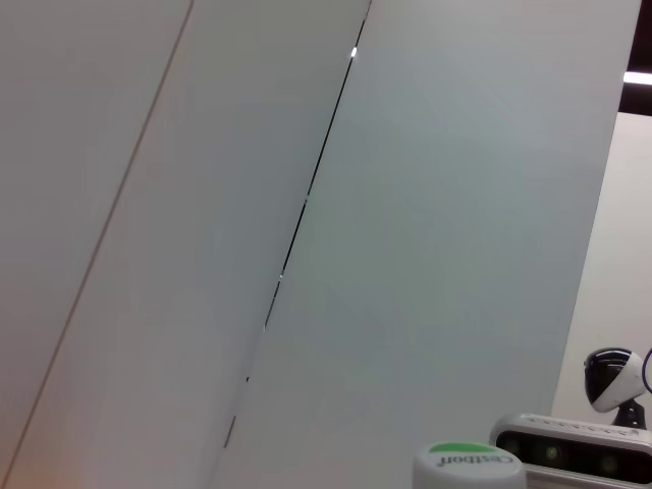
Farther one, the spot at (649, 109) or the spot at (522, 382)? The spot at (649, 109).
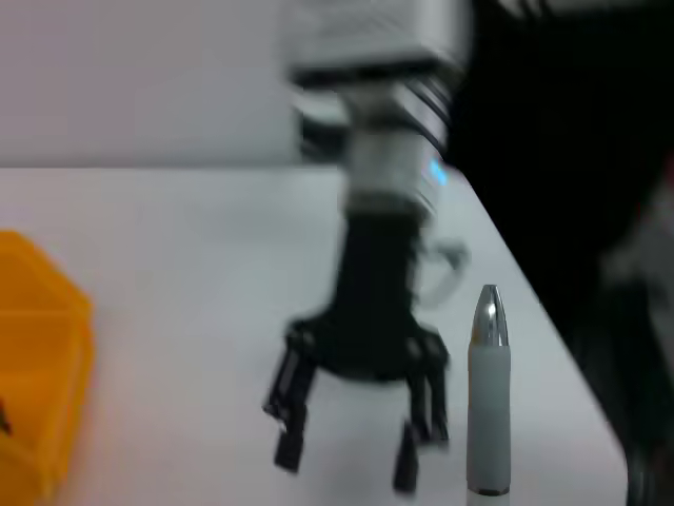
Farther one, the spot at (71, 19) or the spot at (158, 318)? The spot at (71, 19).
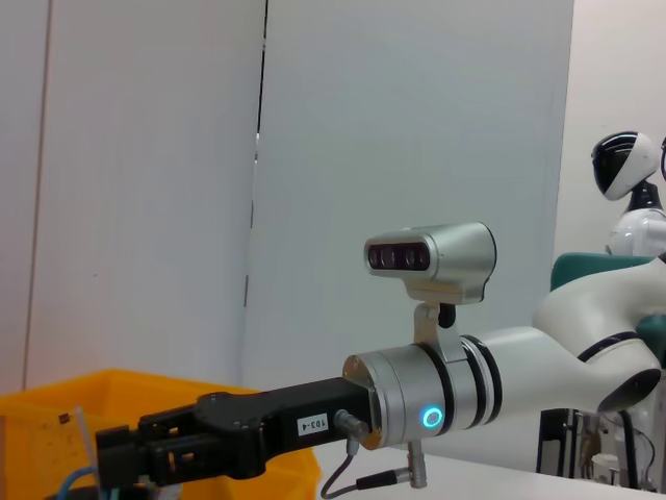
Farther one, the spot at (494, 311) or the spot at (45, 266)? The spot at (494, 311).
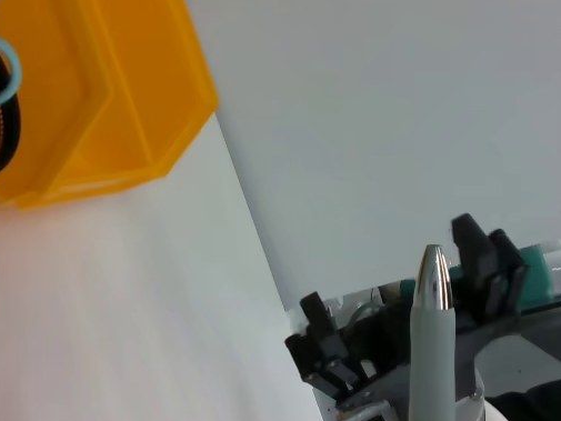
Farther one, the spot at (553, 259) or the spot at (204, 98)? The spot at (553, 259).
